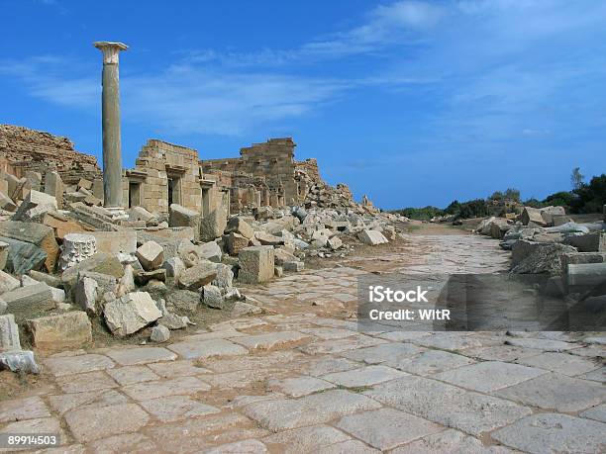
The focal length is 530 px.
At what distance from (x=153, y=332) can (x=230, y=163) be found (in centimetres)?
2796

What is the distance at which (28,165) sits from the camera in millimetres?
20062

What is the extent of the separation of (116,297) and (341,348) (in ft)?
8.76

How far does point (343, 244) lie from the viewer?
14.5 meters

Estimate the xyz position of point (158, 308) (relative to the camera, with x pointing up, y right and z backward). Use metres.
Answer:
(-0.95, -1.68, -6.19)

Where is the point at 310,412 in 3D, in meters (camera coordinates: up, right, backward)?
(-1.20, 0.05, -3.41)

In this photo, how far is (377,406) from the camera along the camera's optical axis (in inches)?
138

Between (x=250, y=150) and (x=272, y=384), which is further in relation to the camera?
(x=250, y=150)

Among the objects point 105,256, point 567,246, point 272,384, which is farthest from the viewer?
point 567,246

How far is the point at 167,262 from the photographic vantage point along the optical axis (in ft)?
25.4

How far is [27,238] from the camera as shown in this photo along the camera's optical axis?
7.27 metres

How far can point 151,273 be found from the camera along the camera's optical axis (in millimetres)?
7125

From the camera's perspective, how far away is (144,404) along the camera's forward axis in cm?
363

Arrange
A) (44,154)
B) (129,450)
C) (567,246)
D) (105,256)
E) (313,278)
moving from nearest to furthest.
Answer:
(129,450) → (105,256) → (567,246) → (313,278) → (44,154)

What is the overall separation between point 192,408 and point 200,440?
55 cm

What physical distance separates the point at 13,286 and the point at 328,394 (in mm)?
4110

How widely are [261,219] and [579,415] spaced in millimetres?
15926

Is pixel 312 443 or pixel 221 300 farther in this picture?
pixel 221 300

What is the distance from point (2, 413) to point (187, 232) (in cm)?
748

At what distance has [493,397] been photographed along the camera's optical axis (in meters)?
3.59

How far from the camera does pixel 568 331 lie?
5445 millimetres

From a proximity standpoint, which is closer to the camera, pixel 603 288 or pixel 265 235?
pixel 603 288

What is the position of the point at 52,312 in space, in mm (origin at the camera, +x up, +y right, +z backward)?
(-886, -2601, -5512)
